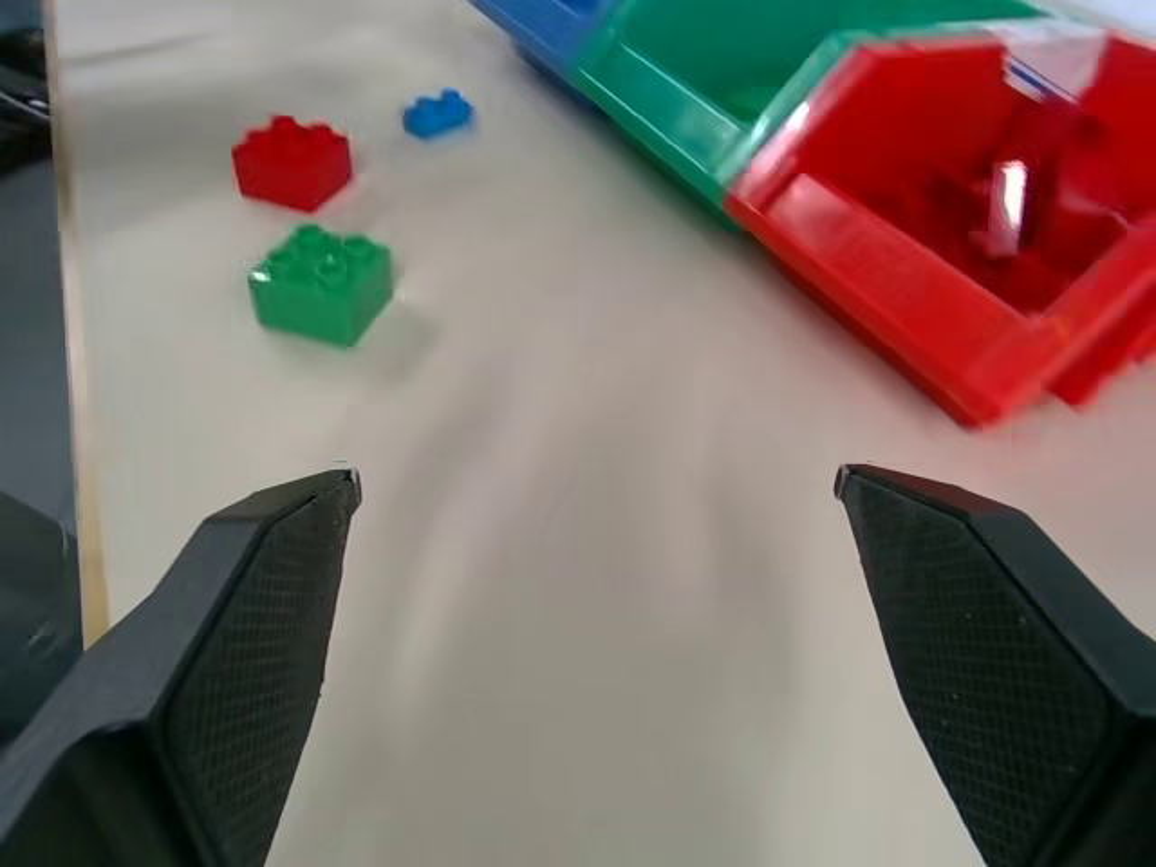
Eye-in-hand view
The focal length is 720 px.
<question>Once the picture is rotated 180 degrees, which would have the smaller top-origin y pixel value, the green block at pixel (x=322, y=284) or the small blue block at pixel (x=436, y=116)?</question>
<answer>The green block.</answer>
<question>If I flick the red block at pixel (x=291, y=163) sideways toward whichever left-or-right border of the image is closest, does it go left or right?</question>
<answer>Left.</answer>
